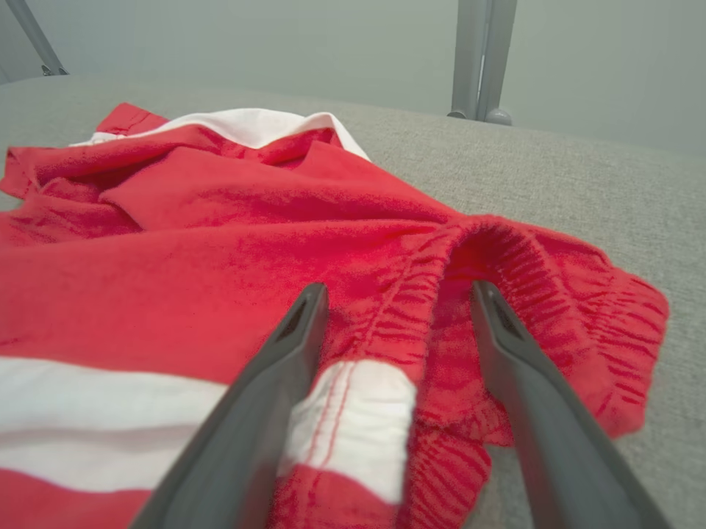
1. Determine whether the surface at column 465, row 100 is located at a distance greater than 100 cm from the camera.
no
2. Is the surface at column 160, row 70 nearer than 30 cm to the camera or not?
no
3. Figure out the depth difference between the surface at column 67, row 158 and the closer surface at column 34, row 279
3.9 cm
